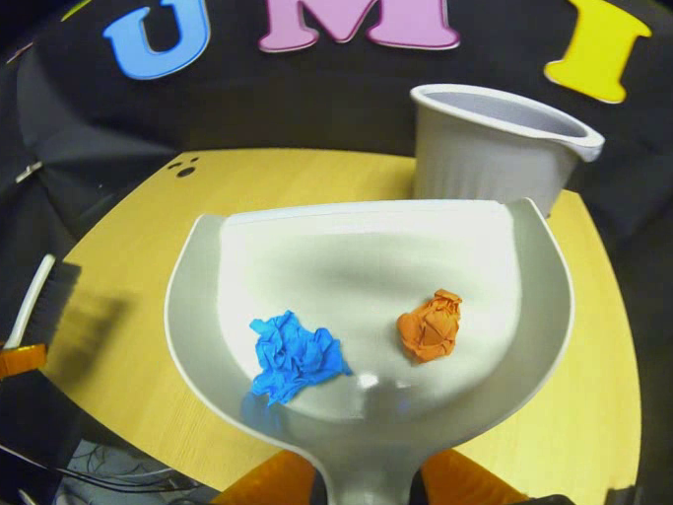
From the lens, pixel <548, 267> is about 5 inches away.
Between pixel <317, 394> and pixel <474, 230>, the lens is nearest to pixel <317, 394>.
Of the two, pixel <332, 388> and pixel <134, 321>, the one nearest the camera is pixel <332, 388>.
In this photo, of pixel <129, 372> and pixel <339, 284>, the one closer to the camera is pixel <339, 284>.
